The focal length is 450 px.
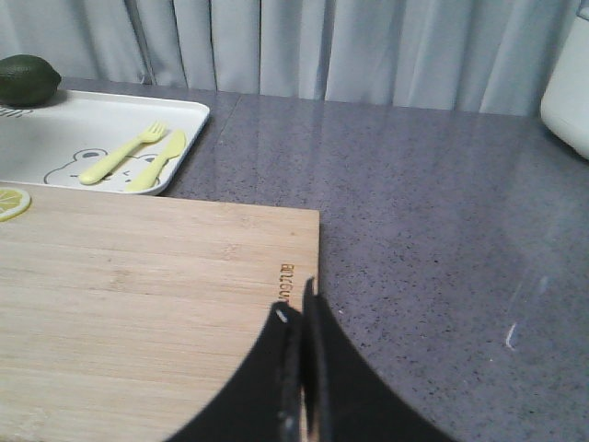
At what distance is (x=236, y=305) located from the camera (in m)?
0.31

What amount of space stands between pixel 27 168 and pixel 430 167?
0.46 metres

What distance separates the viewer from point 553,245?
43.1cm

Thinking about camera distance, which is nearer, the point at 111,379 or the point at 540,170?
the point at 111,379

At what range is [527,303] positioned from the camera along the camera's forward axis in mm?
360

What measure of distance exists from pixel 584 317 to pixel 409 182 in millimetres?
225

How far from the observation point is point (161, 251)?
357 millimetres

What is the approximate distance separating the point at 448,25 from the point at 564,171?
261mm

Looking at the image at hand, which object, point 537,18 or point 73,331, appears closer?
point 73,331

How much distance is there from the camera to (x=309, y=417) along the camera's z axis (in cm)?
9.4

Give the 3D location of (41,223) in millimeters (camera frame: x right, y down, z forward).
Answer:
(-207, 11, 378)

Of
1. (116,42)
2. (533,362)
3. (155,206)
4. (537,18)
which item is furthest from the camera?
(116,42)

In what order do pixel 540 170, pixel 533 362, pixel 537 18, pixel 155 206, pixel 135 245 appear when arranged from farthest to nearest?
1. pixel 537 18
2. pixel 540 170
3. pixel 155 206
4. pixel 135 245
5. pixel 533 362

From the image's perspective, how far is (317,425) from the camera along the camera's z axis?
73 mm

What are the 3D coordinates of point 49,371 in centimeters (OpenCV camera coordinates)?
(-13.8, 9.2, 26.0)

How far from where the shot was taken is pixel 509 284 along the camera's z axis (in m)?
0.38

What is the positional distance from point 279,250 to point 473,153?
0.36 meters

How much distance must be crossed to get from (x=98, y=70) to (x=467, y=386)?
2.392ft

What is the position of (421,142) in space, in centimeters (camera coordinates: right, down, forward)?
(17.8, -9.4, 62.7)

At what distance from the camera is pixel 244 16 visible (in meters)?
0.69

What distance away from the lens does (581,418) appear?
0.28 meters

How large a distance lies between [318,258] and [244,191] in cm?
14.9

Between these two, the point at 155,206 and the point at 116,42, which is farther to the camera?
the point at 116,42
